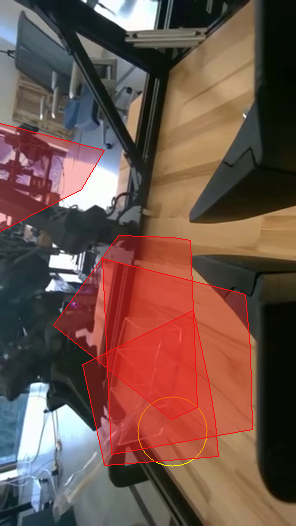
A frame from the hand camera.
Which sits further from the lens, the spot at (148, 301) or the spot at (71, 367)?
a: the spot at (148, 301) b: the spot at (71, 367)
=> a: the spot at (148, 301)
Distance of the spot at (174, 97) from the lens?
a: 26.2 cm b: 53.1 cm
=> b: 53.1 cm
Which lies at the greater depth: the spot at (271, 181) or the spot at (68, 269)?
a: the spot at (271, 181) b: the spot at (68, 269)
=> b: the spot at (68, 269)
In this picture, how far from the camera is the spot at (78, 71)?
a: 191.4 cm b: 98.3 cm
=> a: 191.4 cm
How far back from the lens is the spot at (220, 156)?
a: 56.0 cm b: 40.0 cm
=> b: 40.0 cm
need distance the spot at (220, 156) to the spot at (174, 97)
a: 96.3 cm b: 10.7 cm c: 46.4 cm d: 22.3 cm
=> d: 22.3 cm
